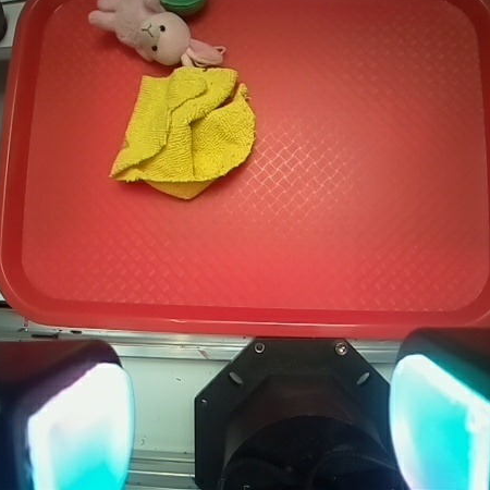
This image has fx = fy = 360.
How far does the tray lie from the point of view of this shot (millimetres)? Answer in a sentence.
In camera coordinates, the tray has a depth of 268 mm.
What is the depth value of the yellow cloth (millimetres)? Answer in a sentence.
By my estimate, the yellow cloth is 260 mm from the camera.
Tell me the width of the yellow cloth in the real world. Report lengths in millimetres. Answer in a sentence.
The physical width of the yellow cloth comes out to 91 mm.
